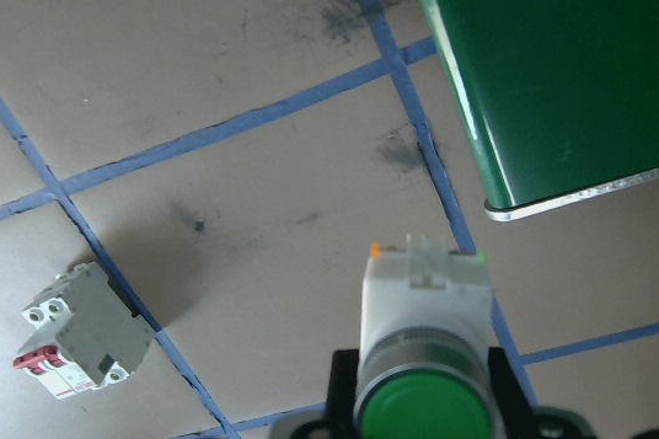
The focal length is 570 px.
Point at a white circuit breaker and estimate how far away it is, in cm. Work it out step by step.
Pixel: (89, 343)
Endpoints: (36, 296), (119, 380)
Size in the image = √((119 - 36)² + (380 - 296)²) = 118 px
Real size ≈ 7.8 cm
Depth = focal length × real size / size in the image = 570 × 7.8 / 118 = 37.7 cm
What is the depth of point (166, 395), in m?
0.456
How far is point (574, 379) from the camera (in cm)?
41.3
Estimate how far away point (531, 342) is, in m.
0.402
